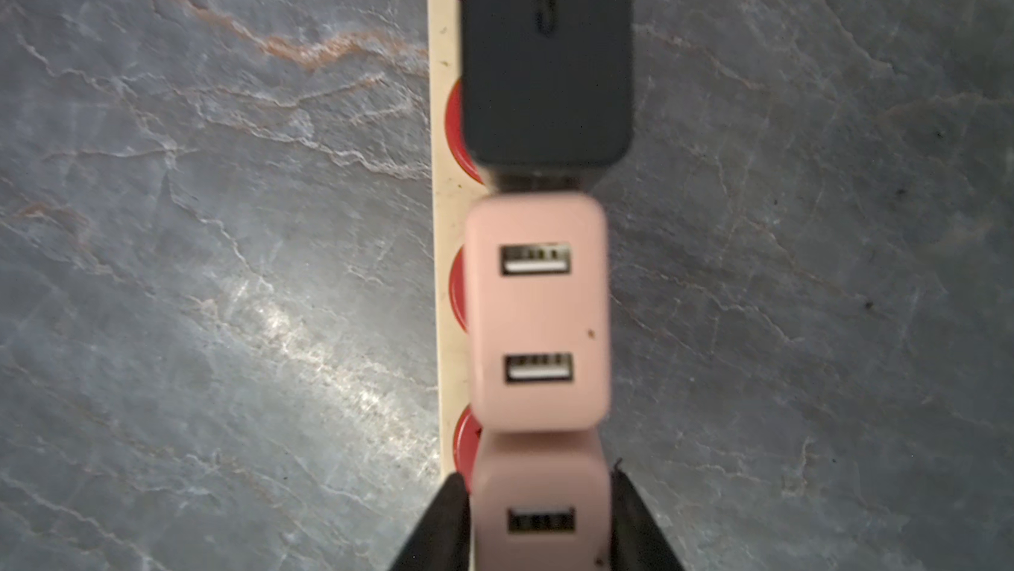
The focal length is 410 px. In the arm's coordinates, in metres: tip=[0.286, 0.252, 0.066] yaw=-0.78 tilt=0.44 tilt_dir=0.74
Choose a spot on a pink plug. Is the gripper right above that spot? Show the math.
Pink plug: at (541, 550)
Spot straight below the gripper: (533, 502)
Error right in the picture ≈ 0.001 m
Error up in the picture ≈ 0.002 m
Picture right, in the arm's axes = (cos(yaw), sin(yaw)) = (cos(-0.78), sin(-0.78)) = (0.711, -0.703)
Picture up, in the arm's axes = (-sin(yaw), cos(yaw)) = (0.703, 0.711)
Move = error right · picture right + error up · picture up = 0.001 · (0.711, -0.703) + 0.002 · (0.703, 0.711) = (0.002, 0.001) m
Goal = tip + move = (0.286, 0.252) + (0.002, 0.001) = (0.288, 0.253) m
Distance to move = √(0.002² + 0.001²) = 0.002 m
Lined up (within 0.02 m)? 0.002 < 0.02, so yes
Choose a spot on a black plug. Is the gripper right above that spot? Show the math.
Black plug: at (546, 35)
Spot straight below the gripper: (533, 502)
Error right in the picture ≈ 0.000 m
Error up in the picture ≈ 0.088 m
Picture right, in the arm's axes = (cos(yaw), sin(yaw)) = (cos(-0.78), sin(-0.78)) = (0.711, -0.703)
Picture up, in the arm's axes = (-sin(yaw), cos(yaw)) = (0.703, 0.711)
Move = error right · picture right + error up · picture up = 0.000 · (0.711, -0.703) + 0.088 · (0.703, 0.711) = (0.062, 0.063) m
Goal = tip + move = (0.286, 0.252) + (0.062, 0.063) = (0.348, 0.315) m
Distance to move = √(0.062² + 0.063²) = 0.088 m
Lined up (within 0.02 m)? 0.088 ≥ 0.02, so no
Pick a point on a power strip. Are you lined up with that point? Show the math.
Power strip: at (447, 212)
Spot straight below the gripper: (533, 502)
Error right in the picture ≈ -0.027 m
Error up in the picture ≈ 0.067 m
Picture right, in the arm's axes = (cos(yaw), sin(yaw)) = (cos(-0.78), sin(-0.78)) = (0.711, -0.703)
Picture up, in the arm's axes = (-sin(yaw), cos(yaw)) = (0.703, 0.711)
Move = error right · picture right + error up · picture up = -0.027 · (0.711, -0.703) + 0.067 · (0.703, 0.711) = (0.028, 0.067) m
Goal = tip + move = (0.286, 0.252) + (0.028, 0.067) = (0.314, 0.319) m
Distance to move = √(0.028² + 0.067²) = 0.073 m
Lined up (within 0.02 m)? 0.073 ≥ 0.02, so no
